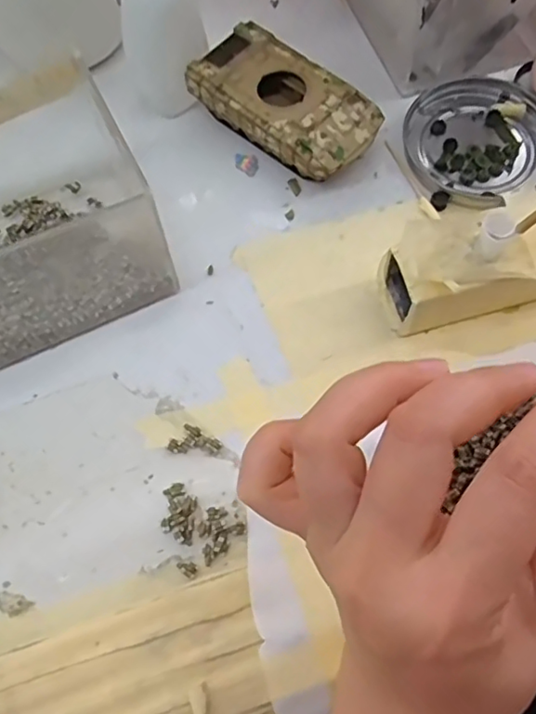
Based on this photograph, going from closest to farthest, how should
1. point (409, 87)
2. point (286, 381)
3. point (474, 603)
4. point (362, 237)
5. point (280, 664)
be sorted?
point (474, 603)
point (280, 664)
point (286, 381)
point (362, 237)
point (409, 87)

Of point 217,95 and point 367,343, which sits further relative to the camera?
point 217,95

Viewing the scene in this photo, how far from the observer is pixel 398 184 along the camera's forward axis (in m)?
0.31

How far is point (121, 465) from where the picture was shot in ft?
0.83

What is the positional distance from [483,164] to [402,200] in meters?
0.05

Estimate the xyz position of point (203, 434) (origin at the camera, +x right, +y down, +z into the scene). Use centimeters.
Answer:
(-2.8, 3.4, 25.6)

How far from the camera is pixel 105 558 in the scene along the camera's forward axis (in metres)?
0.24

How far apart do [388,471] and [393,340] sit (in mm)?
131

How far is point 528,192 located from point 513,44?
13.5cm

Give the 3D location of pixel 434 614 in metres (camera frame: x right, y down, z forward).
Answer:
(0.040, 0.061, 0.136)

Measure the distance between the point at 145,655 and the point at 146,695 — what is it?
14 millimetres

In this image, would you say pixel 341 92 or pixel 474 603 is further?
pixel 341 92

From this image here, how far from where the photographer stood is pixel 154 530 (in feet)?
0.79

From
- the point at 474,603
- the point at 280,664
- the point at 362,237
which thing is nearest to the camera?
the point at 474,603

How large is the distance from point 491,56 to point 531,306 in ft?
0.53

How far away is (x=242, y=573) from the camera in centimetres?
23.0

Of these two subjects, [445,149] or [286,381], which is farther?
[445,149]

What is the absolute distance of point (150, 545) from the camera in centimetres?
23.9

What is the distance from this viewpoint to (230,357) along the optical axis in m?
0.27

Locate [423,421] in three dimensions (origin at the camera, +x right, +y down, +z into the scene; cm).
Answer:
(3.8, 1.6, 14.4)

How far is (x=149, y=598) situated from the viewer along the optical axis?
22.7 centimetres

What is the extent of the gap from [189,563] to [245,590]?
0.03m

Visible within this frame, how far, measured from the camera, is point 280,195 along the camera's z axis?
1.006 feet
